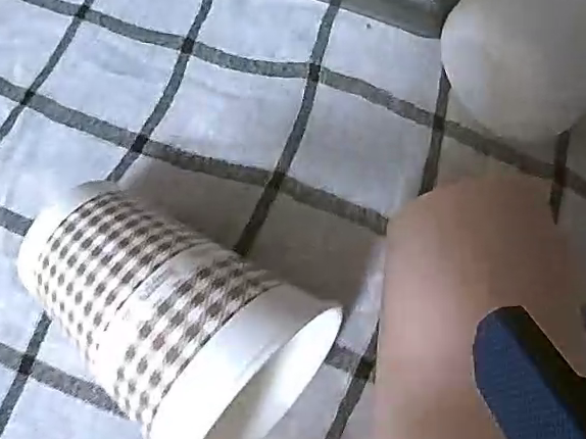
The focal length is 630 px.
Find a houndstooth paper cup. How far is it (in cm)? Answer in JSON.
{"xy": [192, 336], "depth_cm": 16.3}
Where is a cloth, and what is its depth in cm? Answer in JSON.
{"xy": [79, 18], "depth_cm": 30.5}
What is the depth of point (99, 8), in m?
0.31
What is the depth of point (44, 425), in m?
0.22
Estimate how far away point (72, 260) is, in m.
0.19
